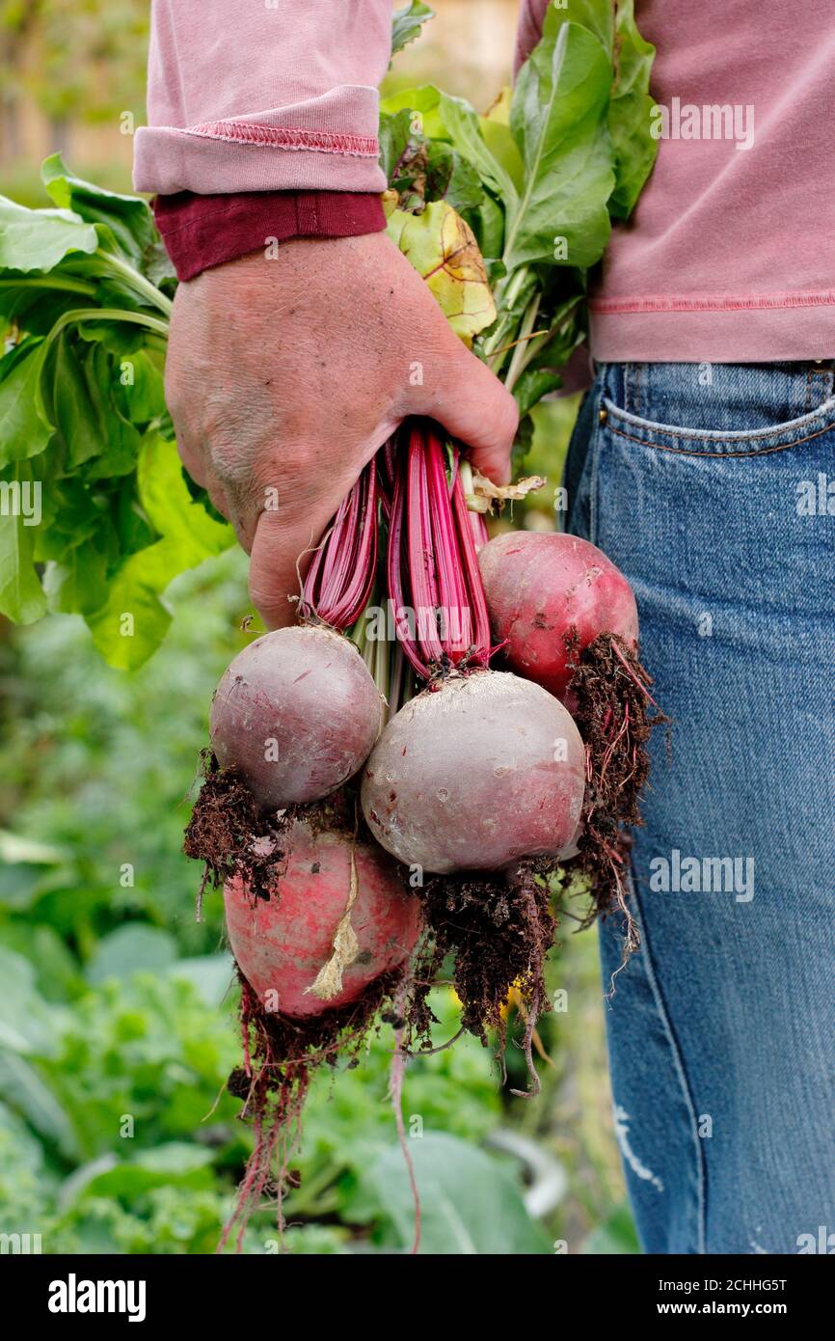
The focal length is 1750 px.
In real life, the rolled-up sleeve cuff @ (256,223) is about 8.5 cm long.
To fit around the round beetroot root @ (474,776), the fingers should spread 8.7 cm.
The bunch of beetroot is approximately 17.6 cm in width.
